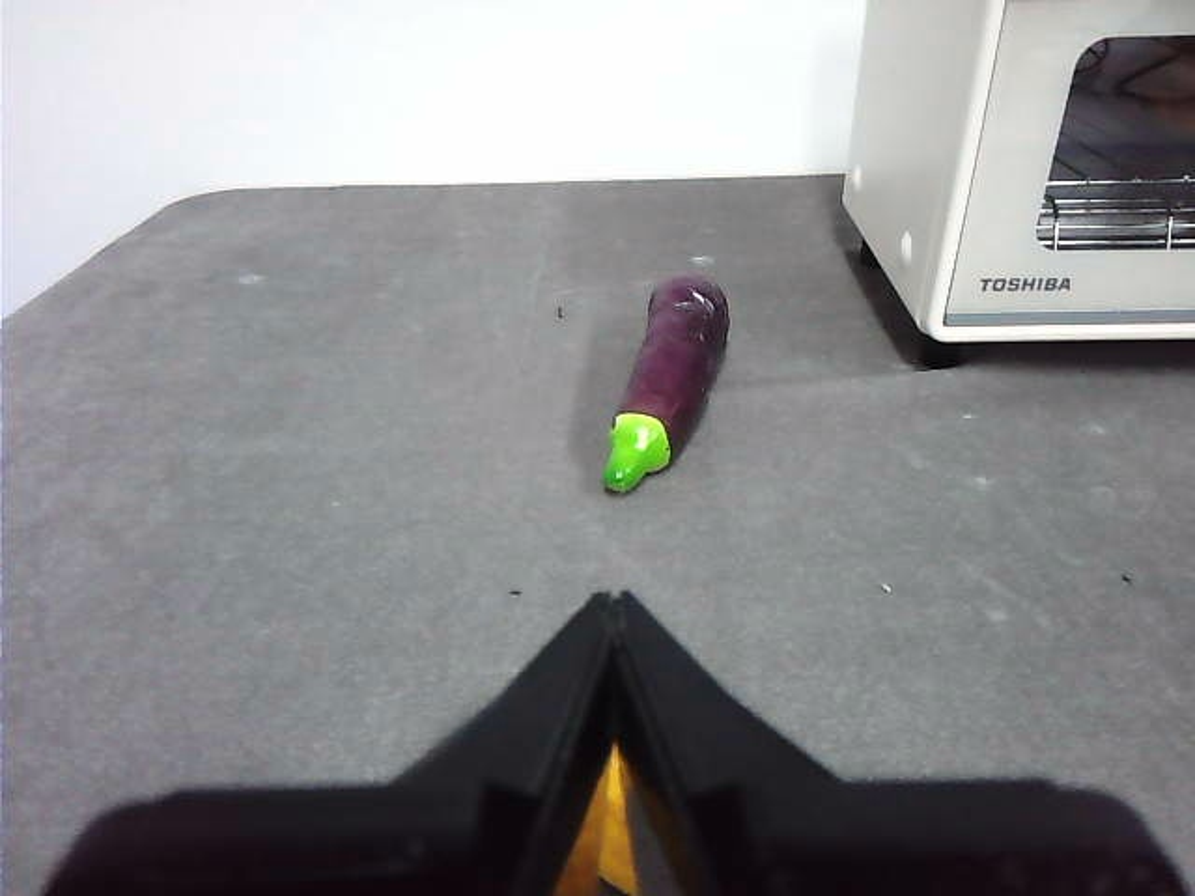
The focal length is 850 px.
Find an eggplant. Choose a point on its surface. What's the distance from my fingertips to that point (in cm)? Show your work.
Where the fingertips would meet: at (618, 652), depth ≈ 12.3 cm
Eggplant: at (671, 372), depth ≈ 38.5 cm
Forward = object depth - fingertip depth = 38.5 - 12.3 = 26.2 cm
Right of the fingertips ≈ 2.6 cm
Down from the fingertips ≈ -6.5 cm
Distance = √(forward² + right² + down²) = √(26.2² + 2.6² + (-6.5)²) = 27.1 cm
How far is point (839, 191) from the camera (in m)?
0.70
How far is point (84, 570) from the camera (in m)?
0.33
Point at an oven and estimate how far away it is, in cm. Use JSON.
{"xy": [1026, 168], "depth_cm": 36.4}
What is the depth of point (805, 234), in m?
0.62
